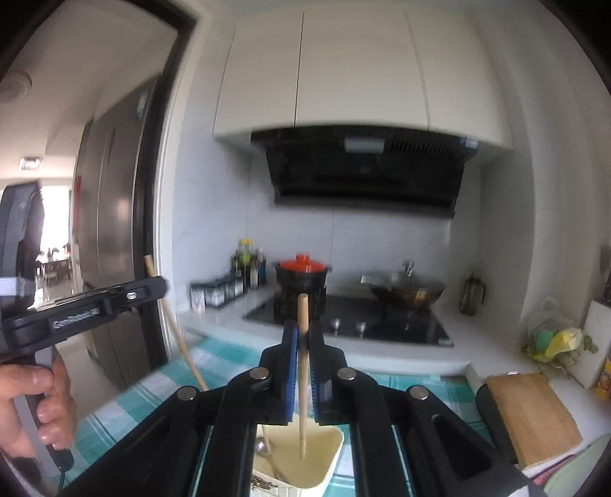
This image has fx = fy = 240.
[INFO] farther of the point at (309, 289) and the metal spoon at (264, 451): the point at (309, 289)
[INFO] the point at (479, 179) → the metal spoon at (264, 451) length: 1384 millimeters
[INFO] measured depth of the point at (479, 179): 895 millimeters
[INFO] the point at (128, 177) → the point at (309, 289) length: 884 millimeters
[INFO] camera range to the point at (451, 436): 45 millimeters
